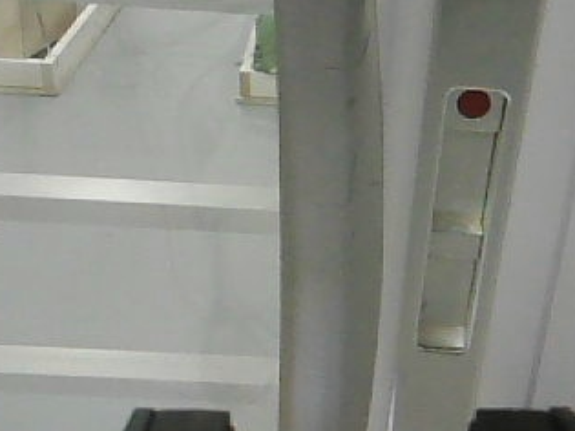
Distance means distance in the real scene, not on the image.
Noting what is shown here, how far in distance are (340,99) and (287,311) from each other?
60 millimetres

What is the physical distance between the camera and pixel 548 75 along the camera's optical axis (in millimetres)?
235

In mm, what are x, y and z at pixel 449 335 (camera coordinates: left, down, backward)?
(-51, 38, -282)

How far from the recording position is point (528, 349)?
0.914ft

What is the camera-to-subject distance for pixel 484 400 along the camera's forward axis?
0.291 meters

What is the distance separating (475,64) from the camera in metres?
0.238

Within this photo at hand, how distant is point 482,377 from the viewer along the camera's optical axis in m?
0.286

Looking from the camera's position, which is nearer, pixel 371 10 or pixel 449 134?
pixel 371 10

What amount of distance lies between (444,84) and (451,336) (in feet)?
0.277

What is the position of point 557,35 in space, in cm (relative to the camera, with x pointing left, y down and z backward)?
(-6.9, -4.6, -22.9)

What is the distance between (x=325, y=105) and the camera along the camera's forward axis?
0.197 metres

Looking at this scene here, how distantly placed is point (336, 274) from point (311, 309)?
0.012 metres

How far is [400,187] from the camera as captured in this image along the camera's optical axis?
261 mm

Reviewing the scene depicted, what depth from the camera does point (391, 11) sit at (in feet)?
0.783

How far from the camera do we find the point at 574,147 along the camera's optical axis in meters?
0.243

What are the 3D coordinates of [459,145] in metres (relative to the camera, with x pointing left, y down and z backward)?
(-0.048, -0.020, -0.250)

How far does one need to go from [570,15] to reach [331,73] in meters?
0.072
